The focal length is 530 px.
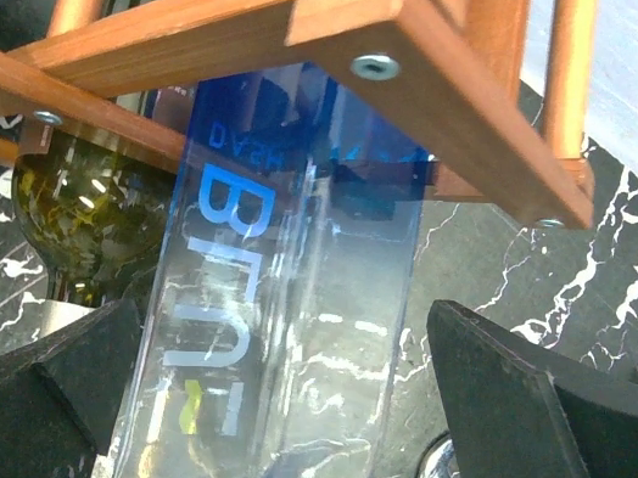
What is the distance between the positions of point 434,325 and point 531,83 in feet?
0.855

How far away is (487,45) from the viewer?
0.171 meters

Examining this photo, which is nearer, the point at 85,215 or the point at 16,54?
the point at 16,54

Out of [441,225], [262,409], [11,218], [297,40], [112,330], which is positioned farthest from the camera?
[441,225]

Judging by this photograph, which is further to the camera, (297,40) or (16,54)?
(16,54)

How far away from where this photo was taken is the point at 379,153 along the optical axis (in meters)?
0.160

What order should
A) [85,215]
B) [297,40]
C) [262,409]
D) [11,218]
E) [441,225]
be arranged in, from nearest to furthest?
[297,40] < [262,409] < [85,215] < [11,218] < [441,225]

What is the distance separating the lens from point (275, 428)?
148mm

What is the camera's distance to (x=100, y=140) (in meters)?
0.161

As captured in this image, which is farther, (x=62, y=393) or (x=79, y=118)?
(x=79, y=118)

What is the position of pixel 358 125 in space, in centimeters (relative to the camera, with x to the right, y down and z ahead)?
(1.1, -3.3, 15.7)

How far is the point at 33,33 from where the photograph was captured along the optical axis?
0.298 metres

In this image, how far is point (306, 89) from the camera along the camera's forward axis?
0.520 feet

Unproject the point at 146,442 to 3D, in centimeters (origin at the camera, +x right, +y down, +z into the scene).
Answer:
(-4.8, 5.7, 14.4)

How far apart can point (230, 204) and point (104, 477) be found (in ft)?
0.677

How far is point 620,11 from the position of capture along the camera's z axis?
0.906ft

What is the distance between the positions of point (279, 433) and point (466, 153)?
3.58 inches

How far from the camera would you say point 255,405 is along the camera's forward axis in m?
0.148

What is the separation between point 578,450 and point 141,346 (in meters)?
0.115

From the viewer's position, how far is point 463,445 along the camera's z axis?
0.121 m

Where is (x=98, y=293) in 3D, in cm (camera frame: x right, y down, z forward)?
(-8.9, 2.2, 20.6)

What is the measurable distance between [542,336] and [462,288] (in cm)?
5.8

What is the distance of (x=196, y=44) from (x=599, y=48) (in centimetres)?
27.5
